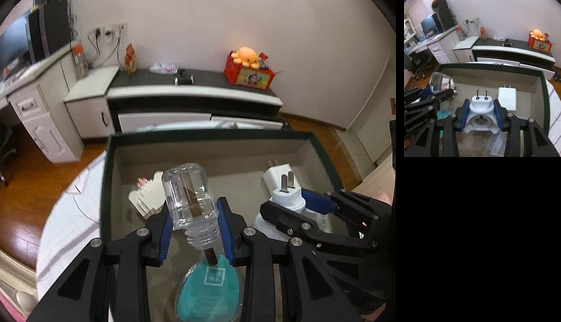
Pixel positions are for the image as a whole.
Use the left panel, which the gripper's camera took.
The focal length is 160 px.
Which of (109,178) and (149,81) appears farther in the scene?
(149,81)

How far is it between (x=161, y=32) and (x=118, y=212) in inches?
44.38

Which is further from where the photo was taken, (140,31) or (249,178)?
(140,31)

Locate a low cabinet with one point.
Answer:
(193, 94)

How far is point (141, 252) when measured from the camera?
65 mm

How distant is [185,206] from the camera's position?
9.0cm

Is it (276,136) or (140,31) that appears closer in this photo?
(276,136)

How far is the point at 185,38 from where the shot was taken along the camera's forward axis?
0.85 meters

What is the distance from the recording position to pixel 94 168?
17.2cm

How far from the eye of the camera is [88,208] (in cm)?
14.3

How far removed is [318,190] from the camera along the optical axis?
191 millimetres

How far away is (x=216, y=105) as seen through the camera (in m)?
0.95

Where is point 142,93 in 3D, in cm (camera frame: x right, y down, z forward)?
(-31.0, -38.0, 79.3)

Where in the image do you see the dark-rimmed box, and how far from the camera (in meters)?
(105,187), 0.113 meters

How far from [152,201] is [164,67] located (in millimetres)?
1116

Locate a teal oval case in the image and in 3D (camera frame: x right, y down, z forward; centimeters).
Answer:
(210, 292), at (1.0, 10.2, 9.1)

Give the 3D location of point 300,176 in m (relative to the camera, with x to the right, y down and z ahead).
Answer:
(0.165, 0.024, 0.216)

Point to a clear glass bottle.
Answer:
(189,195)

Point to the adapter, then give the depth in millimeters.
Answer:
(287, 195), 119 millimeters

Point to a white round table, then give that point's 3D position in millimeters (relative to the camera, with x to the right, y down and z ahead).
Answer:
[69,218], at (-148, 66, 129)

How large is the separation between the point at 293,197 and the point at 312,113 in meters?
2.17

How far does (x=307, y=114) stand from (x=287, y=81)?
27.58 inches

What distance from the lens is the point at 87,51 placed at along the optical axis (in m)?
0.71
